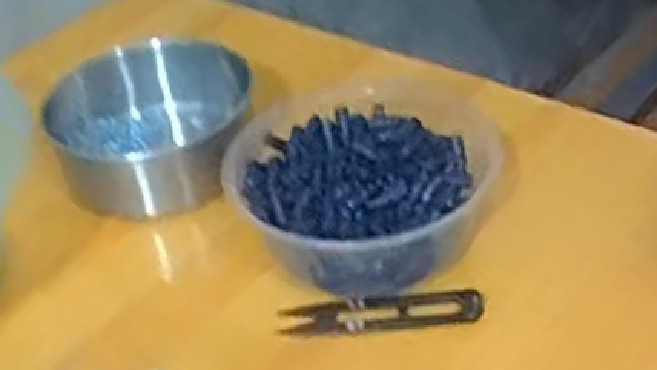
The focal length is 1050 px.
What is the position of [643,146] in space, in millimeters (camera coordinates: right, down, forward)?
(176, -22, 598)

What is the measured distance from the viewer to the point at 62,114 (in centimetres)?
61.0

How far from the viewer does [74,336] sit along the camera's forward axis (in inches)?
21.28

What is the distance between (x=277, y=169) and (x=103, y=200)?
0.354 feet

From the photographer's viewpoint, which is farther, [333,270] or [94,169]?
[94,169]

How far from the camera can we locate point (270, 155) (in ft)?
1.866

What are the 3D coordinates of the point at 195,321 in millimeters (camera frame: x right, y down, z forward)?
(-69, 71, 540)

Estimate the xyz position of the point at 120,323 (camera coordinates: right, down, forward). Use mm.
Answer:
(-109, 72, 545)

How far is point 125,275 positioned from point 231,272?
6.2 cm

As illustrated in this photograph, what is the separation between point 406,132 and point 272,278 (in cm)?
10.7

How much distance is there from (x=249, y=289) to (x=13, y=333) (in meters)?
0.129

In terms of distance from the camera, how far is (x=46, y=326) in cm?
55.3

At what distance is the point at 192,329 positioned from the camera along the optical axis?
53.5 cm

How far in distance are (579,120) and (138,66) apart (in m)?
0.265

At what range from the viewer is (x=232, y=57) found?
0.631 meters

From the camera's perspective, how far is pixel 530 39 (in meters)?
1.306

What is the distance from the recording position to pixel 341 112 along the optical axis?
57.3cm

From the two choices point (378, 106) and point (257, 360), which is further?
point (378, 106)

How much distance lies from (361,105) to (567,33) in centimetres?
76.8

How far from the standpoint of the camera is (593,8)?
48.93 inches
